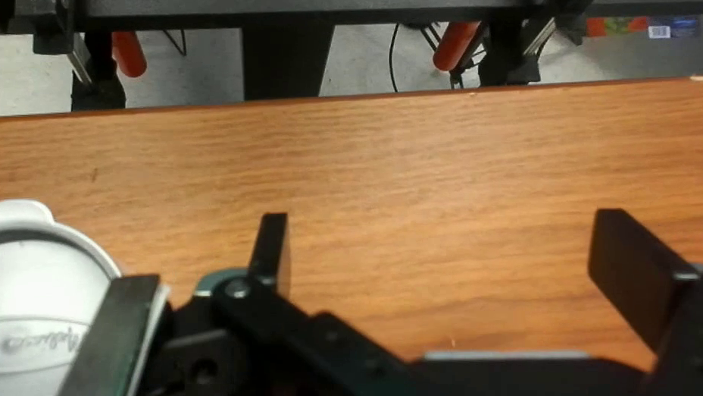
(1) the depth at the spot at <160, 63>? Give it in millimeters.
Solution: Its depth is about 1034mm.
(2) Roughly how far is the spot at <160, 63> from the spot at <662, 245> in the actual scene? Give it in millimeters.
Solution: 1033mm
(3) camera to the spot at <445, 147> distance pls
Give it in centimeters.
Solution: 25.0cm or so.
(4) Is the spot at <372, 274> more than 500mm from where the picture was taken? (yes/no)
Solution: no
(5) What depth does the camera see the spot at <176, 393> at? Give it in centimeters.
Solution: Approximately 11.4cm.
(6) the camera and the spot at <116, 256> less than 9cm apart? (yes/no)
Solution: no
